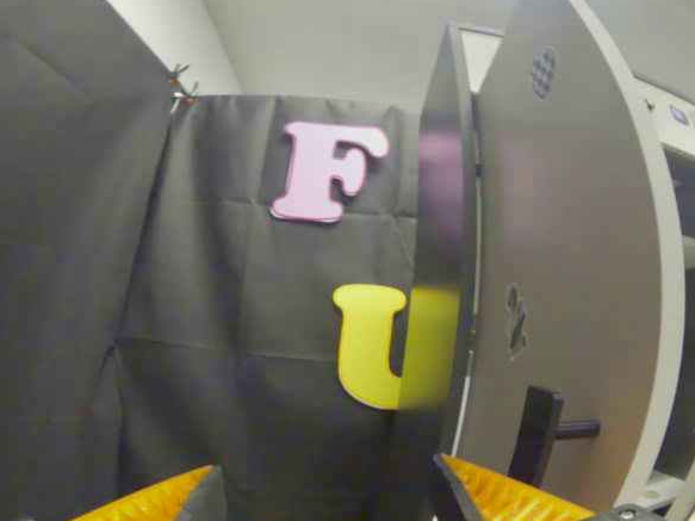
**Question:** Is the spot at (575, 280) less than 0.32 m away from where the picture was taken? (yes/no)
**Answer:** Yes.

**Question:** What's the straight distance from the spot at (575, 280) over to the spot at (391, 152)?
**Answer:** I'd say 91.8 cm.

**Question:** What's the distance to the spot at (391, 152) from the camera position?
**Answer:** Approximately 104.9 cm.

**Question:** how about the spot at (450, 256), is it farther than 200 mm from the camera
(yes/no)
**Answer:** Yes.

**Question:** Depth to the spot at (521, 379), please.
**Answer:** The spot at (521, 379) sits about 25.8 cm away.

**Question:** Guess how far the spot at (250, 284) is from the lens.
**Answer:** Approximately 90.4 cm.

